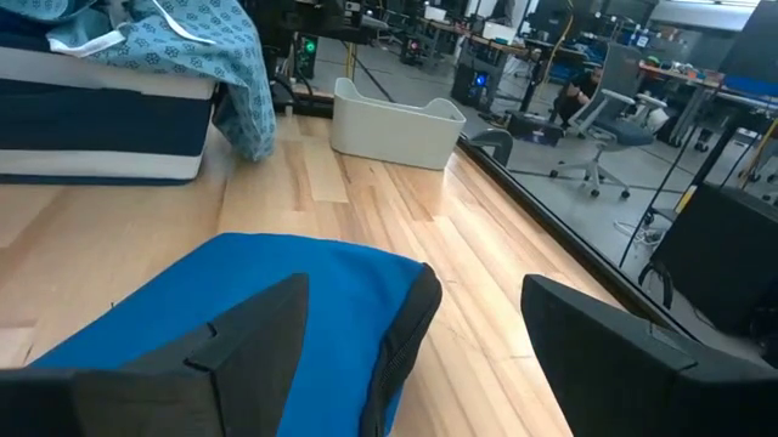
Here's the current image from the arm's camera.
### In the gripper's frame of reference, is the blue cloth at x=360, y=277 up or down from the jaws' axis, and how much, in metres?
Move 0.057 m down.

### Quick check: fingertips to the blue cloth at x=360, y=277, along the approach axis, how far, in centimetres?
It's 11.0 cm.

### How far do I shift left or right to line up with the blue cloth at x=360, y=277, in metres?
Something like 0.026 m left.

